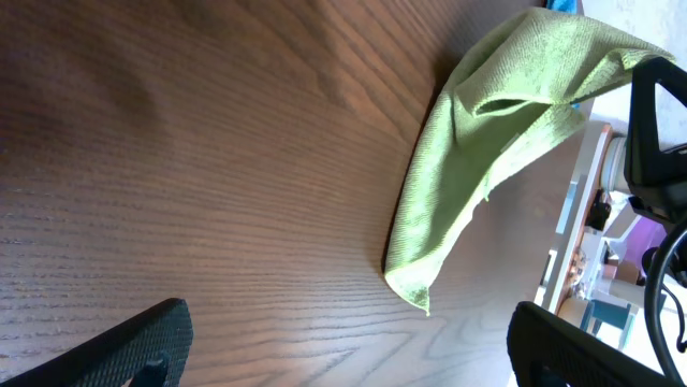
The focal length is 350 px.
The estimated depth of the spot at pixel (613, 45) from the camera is 0.238 m.
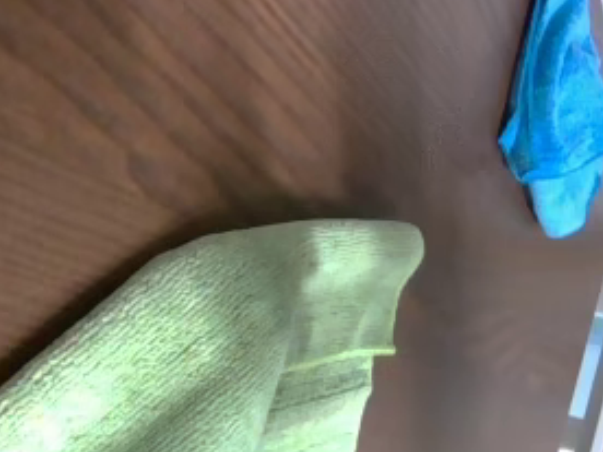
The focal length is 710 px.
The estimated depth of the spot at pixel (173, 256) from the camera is 0.237 m.
